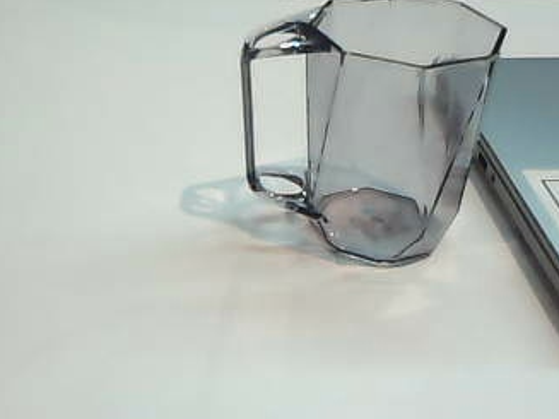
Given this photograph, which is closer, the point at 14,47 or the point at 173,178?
the point at 173,178

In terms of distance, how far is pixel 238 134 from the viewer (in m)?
0.45

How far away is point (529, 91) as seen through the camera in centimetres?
46.0

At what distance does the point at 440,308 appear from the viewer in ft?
1.10

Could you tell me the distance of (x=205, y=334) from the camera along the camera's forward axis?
31.5cm

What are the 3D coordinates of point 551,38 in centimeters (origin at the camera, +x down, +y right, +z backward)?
(-12.7, 20.0, -58.4)

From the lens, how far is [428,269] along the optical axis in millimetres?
356

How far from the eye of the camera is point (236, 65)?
0.52m

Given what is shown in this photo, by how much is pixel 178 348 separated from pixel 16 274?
85 mm

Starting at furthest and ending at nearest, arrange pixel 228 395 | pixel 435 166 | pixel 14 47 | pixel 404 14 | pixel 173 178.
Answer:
pixel 14 47 → pixel 173 178 → pixel 404 14 → pixel 435 166 → pixel 228 395

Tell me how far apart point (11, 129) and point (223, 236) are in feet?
0.52

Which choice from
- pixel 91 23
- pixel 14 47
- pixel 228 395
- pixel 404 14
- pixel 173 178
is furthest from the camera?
pixel 91 23

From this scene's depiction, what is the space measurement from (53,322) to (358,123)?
14.8cm

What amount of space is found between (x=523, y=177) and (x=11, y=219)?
249mm

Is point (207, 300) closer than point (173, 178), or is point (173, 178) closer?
point (207, 300)

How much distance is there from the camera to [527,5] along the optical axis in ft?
2.09

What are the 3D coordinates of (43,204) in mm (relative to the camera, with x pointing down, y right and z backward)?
(-2, -117, -380)

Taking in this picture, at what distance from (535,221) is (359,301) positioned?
89 millimetres

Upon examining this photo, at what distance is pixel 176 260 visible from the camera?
0.35 m

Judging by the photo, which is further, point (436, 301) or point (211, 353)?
point (436, 301)

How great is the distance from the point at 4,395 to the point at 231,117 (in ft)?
0.75

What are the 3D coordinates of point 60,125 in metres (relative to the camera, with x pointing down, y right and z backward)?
(-0.049, -0.128, -0.443)

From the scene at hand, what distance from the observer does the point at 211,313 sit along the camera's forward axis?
0.32 meters
